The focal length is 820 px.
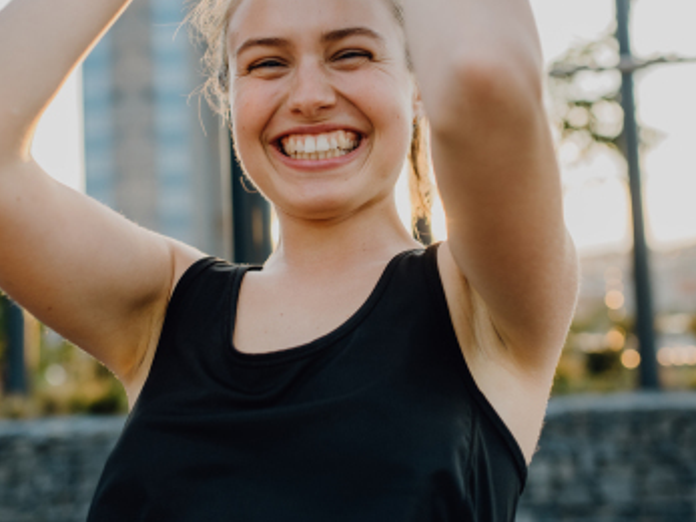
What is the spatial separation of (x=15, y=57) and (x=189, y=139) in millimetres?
65071

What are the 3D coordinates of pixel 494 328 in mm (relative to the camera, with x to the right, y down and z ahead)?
(165, 76, 922)

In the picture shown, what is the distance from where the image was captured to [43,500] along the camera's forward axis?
4937 millimetres

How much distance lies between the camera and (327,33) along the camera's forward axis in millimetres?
981

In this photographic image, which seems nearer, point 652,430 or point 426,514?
point 426,514

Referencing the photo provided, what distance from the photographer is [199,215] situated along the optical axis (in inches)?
2387

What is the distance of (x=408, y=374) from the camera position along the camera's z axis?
87 centimetres

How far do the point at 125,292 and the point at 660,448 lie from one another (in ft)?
13.5

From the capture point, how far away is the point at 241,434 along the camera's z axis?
0.87 metres

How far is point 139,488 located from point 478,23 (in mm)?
590

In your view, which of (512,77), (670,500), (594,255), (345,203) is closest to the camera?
(512,77)

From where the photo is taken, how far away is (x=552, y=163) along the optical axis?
767 millimetres

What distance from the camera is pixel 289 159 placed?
1035mm

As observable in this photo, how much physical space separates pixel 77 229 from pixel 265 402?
301 mm

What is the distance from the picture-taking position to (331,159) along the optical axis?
1020 mm

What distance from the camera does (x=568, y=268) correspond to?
0.85 m

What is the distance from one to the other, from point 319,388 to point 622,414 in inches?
159

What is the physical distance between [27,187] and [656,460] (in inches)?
169

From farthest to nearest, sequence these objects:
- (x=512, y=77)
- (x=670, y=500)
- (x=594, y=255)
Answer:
(x=594, y=255), (x=670, y=500), (x=512, y=77)

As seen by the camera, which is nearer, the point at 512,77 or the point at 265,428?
the point at 512,77

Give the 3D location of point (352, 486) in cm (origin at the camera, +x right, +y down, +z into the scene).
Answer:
(0, 22, 82)

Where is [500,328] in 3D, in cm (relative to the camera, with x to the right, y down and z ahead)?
(17, 7, 90)

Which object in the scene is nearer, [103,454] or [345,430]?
[345,430]
